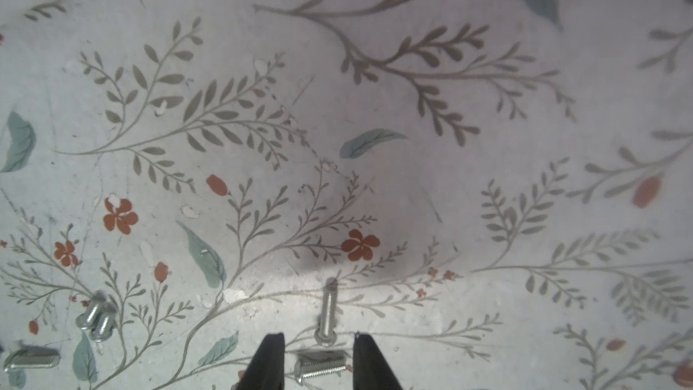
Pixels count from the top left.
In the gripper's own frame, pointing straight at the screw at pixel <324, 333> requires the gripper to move down.
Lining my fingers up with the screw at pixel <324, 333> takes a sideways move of 0.003 meters right.
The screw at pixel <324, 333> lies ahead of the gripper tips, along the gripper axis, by 0.024 meters.
